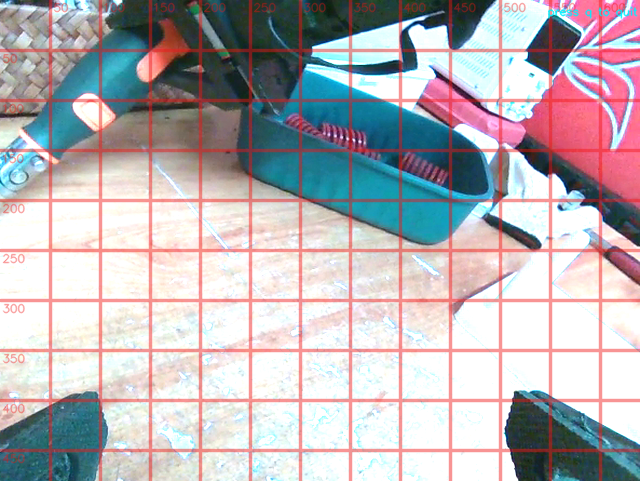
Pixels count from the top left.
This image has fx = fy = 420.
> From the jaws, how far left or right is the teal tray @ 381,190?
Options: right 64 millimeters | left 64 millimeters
right 64 millimeters
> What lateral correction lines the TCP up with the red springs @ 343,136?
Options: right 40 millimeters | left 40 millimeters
right 40 millimeters
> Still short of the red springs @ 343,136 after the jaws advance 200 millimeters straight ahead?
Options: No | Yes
Yes
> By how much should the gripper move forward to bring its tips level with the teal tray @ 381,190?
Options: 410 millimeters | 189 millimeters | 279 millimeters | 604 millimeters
279 millimeters
